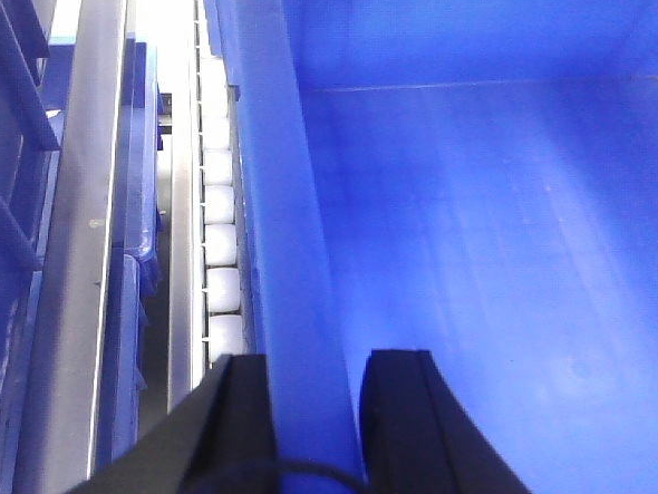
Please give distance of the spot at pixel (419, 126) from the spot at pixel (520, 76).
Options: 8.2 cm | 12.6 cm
8.2 cm
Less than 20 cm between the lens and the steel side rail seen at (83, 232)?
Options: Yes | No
No
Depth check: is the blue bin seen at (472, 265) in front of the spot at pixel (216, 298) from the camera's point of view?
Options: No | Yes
Yes
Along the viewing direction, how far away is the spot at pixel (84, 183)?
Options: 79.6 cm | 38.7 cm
38.7 cm
